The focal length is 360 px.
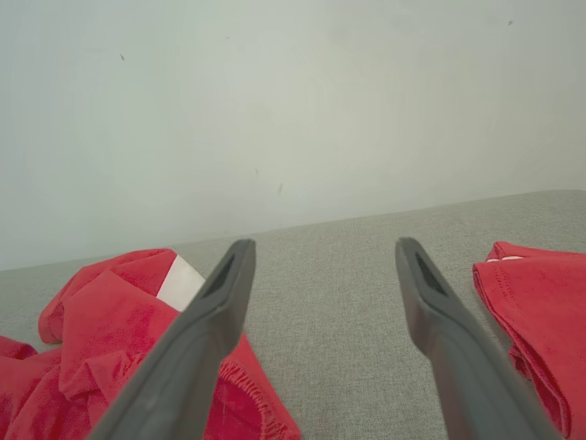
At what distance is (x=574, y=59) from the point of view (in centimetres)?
44.1

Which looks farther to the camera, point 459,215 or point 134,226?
point 134,226

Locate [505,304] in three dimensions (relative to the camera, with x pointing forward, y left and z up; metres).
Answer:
(0.229, -0.145, -0.058)

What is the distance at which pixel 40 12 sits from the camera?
0.516m

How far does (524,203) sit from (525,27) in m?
0.248

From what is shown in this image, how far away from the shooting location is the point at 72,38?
52.6cm

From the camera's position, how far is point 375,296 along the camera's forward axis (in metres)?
0.296

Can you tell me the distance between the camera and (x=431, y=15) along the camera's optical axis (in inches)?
17.64

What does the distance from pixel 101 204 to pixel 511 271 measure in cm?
63.1

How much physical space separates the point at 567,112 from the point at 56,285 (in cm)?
71.8

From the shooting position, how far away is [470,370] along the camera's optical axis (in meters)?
0.066

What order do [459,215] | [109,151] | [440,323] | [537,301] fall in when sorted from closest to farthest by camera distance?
1. [440,323]
2. [537,301]
3. [459,215]
4. [109,151]

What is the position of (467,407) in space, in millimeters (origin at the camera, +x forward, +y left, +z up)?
(61, -31, -34)

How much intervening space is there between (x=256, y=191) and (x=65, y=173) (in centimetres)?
31.8

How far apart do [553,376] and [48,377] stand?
0.289 m

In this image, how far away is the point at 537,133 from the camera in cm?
49.2

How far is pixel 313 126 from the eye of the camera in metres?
0.537

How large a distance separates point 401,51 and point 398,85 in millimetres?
45

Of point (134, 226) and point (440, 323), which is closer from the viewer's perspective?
point (440, 323)

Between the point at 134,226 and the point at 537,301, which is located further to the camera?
the point at 134,226

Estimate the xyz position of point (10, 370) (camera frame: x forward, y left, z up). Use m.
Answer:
(0.234, 0.173, -0.092)

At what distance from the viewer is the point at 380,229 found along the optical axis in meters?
0.402

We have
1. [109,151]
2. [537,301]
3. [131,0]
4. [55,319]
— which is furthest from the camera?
[109,151]
